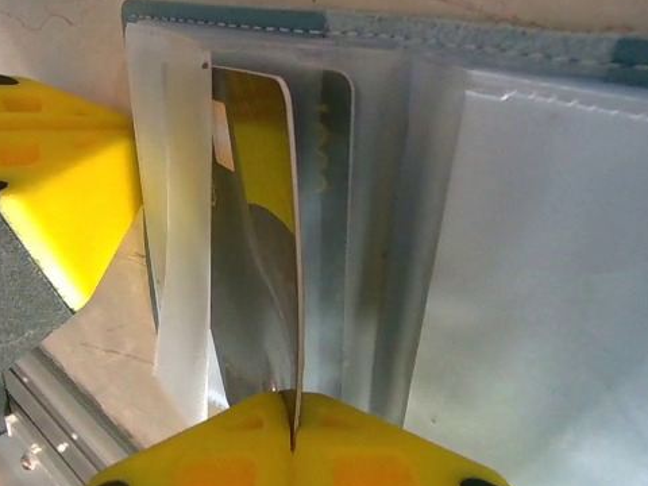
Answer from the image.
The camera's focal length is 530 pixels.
Operator: Find the depth of point (93, 438). Measure in m. Digits only.
Robot: 0.239
Operator: So how far away from us is point (203, 209) in this picture in m? Digits only.
Robot: 0.114
Operator: The black-and-yellow card @ (257, 236) vs point (114, 423): is the first one nearer the camera? True or false?
Robot: true
Operator: What's the depth of point (365, 35) in this frame in m? Digits only.
Robot: 0.083
Operator: Judging from the image, how far is point (365, 35) from the black-and-yellow card @ (257, 236) in m? Digits only.
Robot: 0.042
Operator: Judging by depth only, is point (192, 288) nearer to the viewer than point (413, 132)? True or false?
Robot: false
